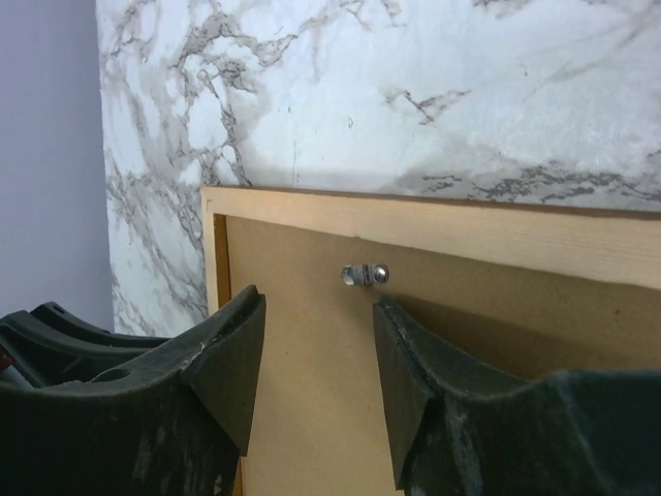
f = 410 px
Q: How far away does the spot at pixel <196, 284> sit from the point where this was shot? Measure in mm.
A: 312
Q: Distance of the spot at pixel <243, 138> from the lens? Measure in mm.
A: 233
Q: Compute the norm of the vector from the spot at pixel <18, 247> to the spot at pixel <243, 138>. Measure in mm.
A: 433
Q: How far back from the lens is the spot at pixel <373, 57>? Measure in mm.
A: 154
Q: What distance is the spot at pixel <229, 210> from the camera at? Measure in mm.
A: 216
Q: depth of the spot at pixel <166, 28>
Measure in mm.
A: 292
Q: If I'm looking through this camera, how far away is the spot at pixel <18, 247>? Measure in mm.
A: 495
